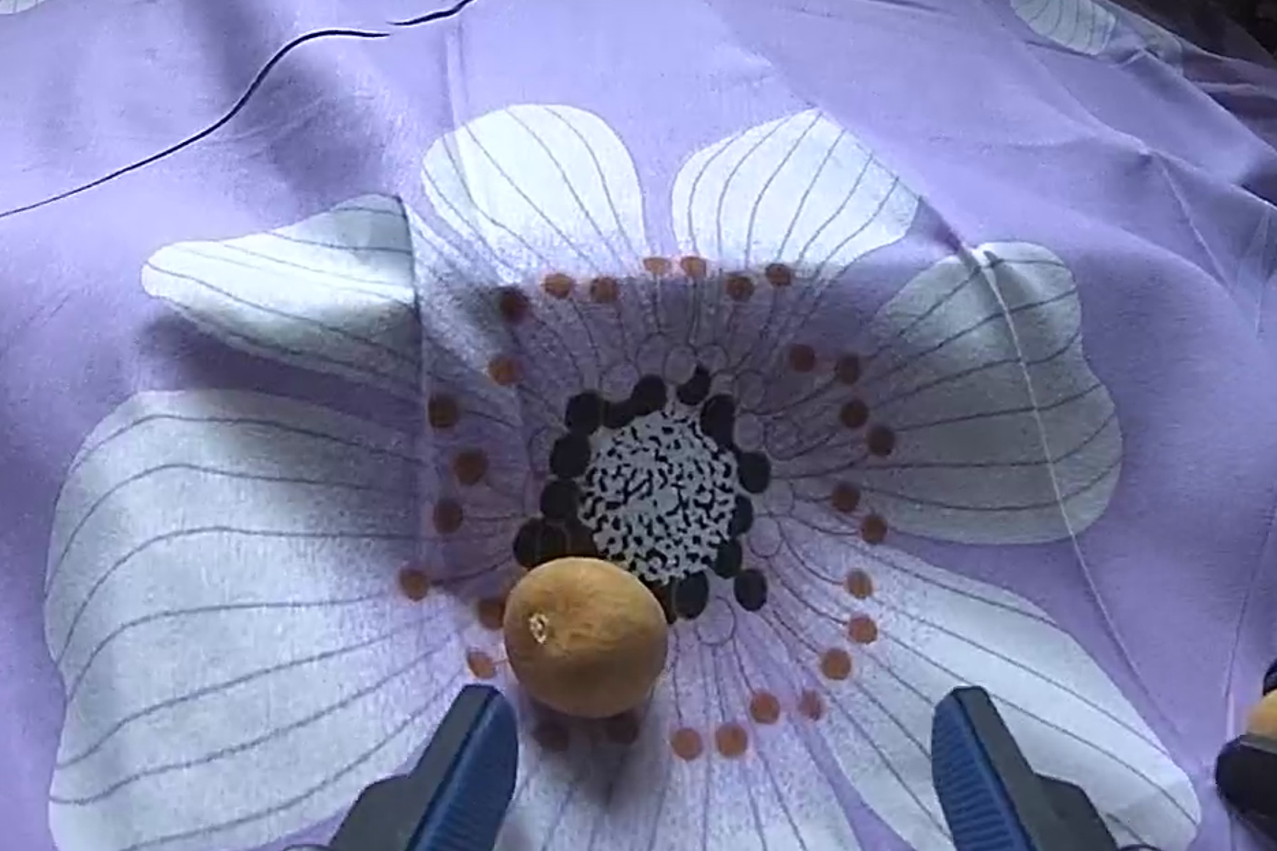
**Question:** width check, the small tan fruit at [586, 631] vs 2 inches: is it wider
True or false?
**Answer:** false

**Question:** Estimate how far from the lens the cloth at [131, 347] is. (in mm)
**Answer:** 122 millimeters

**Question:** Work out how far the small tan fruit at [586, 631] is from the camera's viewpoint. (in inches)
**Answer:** 5.2 inches

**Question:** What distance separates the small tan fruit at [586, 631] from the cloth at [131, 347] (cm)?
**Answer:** 9.9 centimeters

